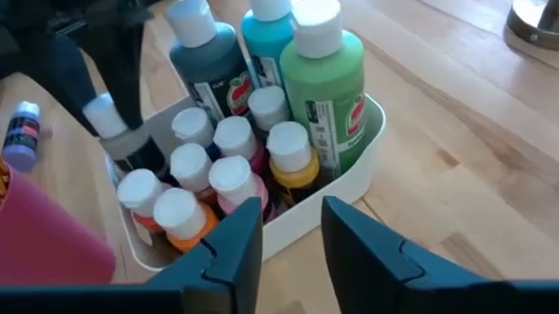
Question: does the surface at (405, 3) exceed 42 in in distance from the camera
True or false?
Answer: false

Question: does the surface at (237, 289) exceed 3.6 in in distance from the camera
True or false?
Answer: false

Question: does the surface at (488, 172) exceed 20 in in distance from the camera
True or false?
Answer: false

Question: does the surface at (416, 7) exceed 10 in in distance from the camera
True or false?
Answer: true

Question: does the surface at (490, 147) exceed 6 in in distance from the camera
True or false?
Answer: true

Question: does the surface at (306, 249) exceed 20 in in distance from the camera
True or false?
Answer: false

